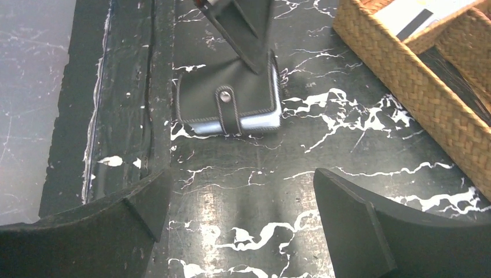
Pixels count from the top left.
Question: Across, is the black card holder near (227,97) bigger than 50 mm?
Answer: Yes.

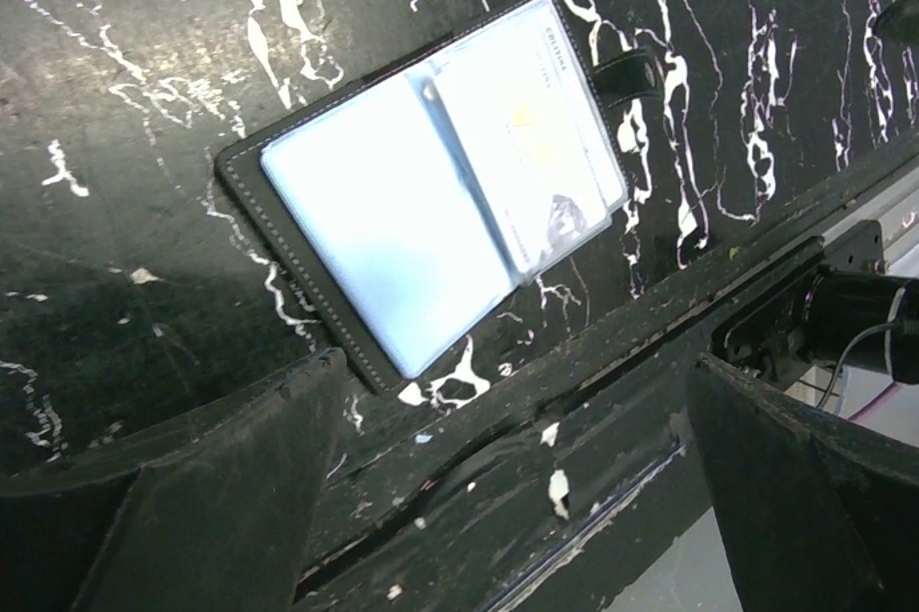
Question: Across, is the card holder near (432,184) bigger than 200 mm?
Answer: No.

